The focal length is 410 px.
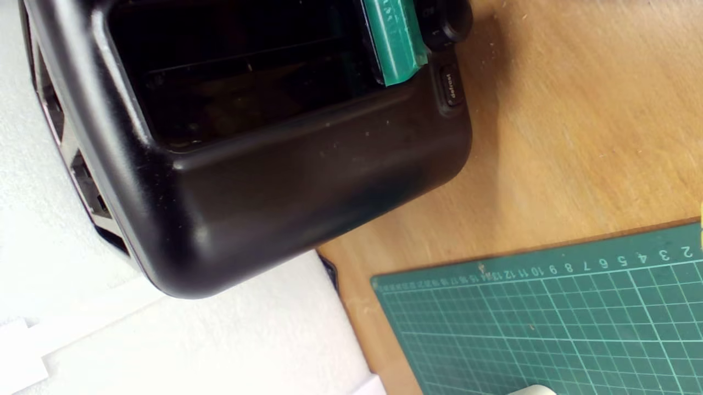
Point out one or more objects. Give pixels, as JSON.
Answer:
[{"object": "teal lever", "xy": [395, 40]}, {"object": "mat", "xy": [549, 329]}]

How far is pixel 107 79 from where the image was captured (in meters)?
0.151

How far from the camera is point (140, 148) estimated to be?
0.157 m

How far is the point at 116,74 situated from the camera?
152mm

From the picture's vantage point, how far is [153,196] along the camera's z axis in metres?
0.161

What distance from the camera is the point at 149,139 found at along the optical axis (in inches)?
6.17
